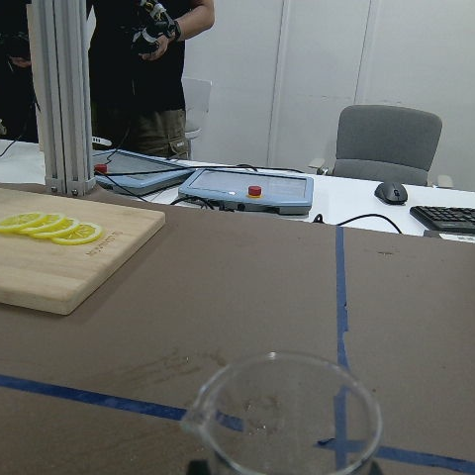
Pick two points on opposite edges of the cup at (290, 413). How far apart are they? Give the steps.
Real span ≈ 13.1 cm
Endpoints: (185, 413), (380, 413)
Span in the image = 380 - 185 = 195 px
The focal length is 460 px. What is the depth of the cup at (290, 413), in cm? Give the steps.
Distance from the camera = focal length · real span / span in the image = 460 · 13.1 / 195 = 30.9 cm
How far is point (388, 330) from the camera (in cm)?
41.5
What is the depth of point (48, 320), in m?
0.390
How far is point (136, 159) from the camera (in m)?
1.192
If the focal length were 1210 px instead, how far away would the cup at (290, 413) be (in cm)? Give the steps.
Distance from the camera = focal length · real span / span in the image = 1210 · 13.1 / 195 = 81.3 cm
